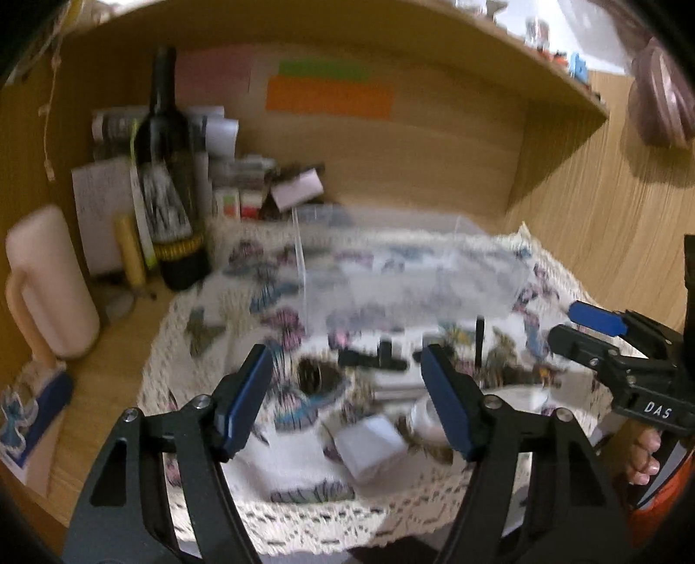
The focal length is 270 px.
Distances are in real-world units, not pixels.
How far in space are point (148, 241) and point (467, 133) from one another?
0.564 meters

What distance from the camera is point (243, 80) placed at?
1.018 feet

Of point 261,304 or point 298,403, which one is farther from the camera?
point 261,304

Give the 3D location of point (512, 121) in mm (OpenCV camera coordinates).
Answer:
(351, -337, 412)

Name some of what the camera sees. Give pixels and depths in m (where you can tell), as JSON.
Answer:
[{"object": "dark wine bottle", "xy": [169, 173], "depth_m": 0.210}, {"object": "clear plastic box", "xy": [404, 269]}, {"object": "white plug cube", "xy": [369, 442], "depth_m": 0.135}, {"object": "cream jug", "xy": [47, 282]}, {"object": "butterfly-print cloth", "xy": [226, 329], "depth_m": 0.239}]

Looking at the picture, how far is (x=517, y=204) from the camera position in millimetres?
493

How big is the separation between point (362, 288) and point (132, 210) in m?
0.298

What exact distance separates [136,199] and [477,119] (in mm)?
580

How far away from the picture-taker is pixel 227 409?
6.8 centimetres

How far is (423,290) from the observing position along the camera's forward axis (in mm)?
240

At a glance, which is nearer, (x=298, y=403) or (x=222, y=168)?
(x=298, y=403)

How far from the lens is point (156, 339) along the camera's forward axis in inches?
8.49

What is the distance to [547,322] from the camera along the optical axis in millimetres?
299

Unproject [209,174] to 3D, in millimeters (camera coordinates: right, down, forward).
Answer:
(-170, -130, 278)

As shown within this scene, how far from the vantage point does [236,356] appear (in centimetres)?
21.3

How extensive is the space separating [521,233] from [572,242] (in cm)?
13.0

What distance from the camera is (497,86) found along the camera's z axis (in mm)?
362
